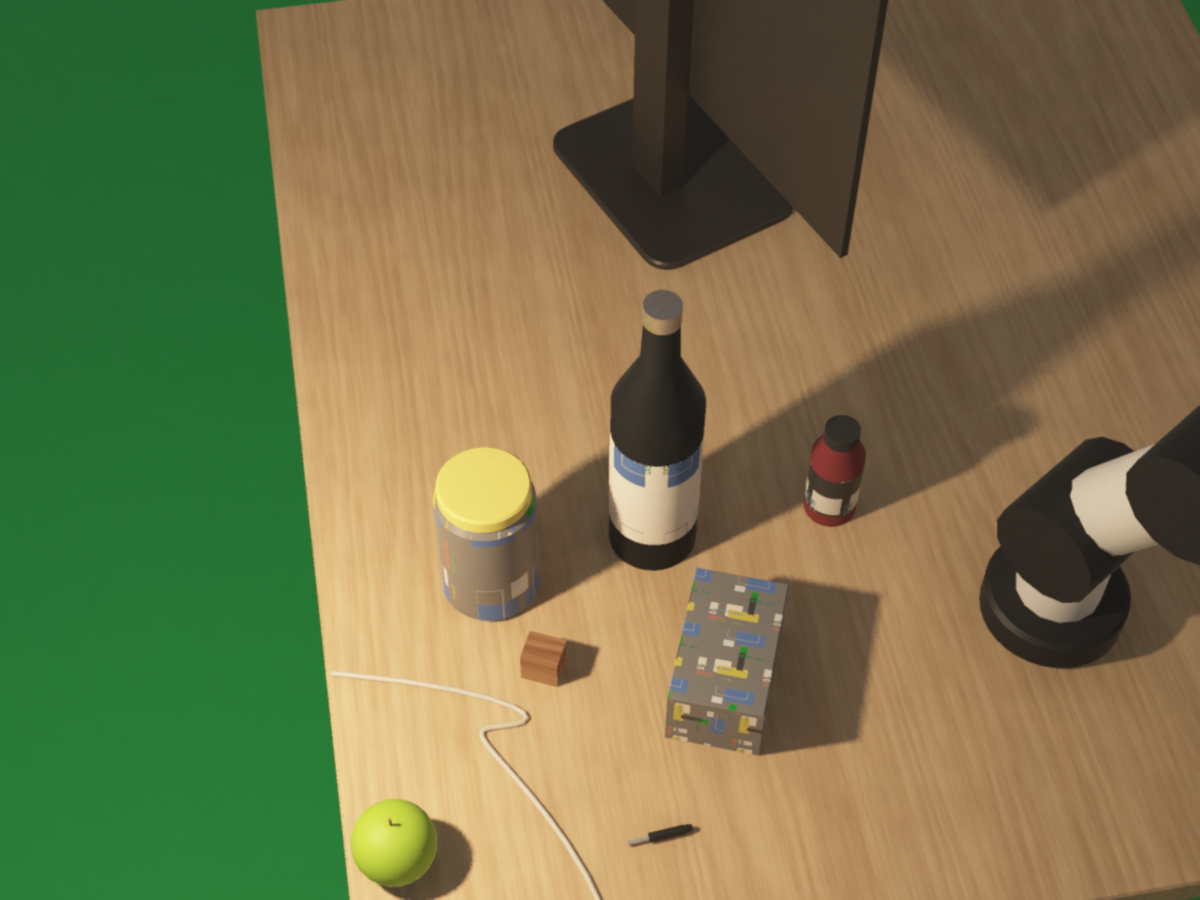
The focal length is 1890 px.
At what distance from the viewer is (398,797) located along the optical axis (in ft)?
4.893

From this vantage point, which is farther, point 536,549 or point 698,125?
point 698,125

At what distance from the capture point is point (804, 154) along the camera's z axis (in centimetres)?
163.4

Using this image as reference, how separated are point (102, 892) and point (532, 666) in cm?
109.7

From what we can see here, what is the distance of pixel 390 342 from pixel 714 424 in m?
0.315

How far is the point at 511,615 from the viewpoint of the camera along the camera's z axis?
5.197 feet

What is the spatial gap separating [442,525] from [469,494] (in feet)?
0.112

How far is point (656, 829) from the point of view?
58.11 inches

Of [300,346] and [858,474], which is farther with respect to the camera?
[300,346]

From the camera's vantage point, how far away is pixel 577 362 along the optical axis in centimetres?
175.9

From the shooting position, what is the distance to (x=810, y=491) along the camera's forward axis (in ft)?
5.343

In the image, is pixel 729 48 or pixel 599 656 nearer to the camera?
pixel 599 656

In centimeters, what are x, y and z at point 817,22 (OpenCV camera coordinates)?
(17.5, -34.4, 152.3)

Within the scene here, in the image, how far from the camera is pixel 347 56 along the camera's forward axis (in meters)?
2.011

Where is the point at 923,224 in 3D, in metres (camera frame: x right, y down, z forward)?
(0.319, -0.222, 1.867)

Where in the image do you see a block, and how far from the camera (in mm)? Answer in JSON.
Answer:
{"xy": [543, 658], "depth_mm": 1530}

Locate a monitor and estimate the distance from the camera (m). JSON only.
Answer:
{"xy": [759, 96], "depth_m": 1.662}

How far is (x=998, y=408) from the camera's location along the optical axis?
5.671 feet

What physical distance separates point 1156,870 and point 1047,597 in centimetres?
22.7
